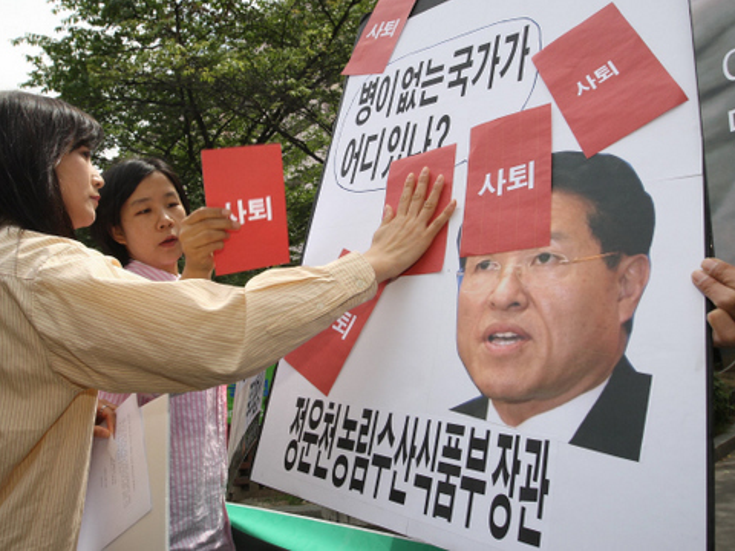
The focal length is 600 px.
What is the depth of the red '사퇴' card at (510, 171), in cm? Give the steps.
Edges: (510, 114), (508, 252)
Physical span ≈ 27.8 cm
Span in pixels = √((510 - 508)² + (252 - 114)²) = 138 px
Depth = focal length × physical span / span in pixels = 600 × 27.8 / 138 = 120.9 cm
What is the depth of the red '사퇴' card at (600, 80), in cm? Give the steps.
Edges: (577, 25), (639, 129)
Physical span ≈ 22.7 cm
Span in pixels = √((639 - 577)² + (129 - 25)²) = 121 px
Depth = focal length × physical span / span in pixels = 600 × 22.7 / 121 = 112.6 cm
